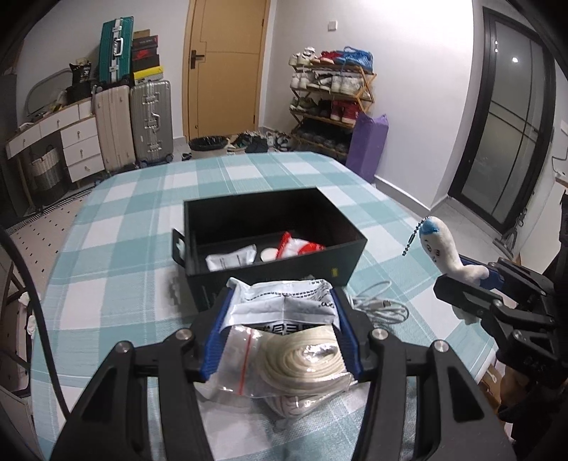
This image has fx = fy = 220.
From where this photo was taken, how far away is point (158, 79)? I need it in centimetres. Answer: ~122.7 centimetres
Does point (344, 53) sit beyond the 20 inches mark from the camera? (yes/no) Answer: yes
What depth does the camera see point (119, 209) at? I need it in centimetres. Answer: ~33.4 centimetres
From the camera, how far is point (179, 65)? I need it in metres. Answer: ~1.486 metres
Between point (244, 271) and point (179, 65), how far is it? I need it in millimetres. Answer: ~2384 millimetres
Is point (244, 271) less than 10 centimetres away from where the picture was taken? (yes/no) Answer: no
